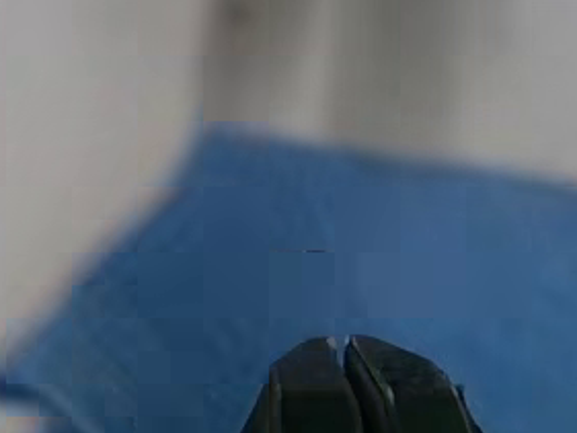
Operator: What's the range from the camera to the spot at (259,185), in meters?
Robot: 0.164 m
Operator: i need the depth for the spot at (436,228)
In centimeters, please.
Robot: 15.9 cm
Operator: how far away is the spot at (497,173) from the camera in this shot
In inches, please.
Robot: 7.4 in
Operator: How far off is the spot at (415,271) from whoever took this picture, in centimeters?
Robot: 15.3 cm
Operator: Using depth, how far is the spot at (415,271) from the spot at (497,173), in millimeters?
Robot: 47 mm
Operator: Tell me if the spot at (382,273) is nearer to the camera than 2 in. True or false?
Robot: false
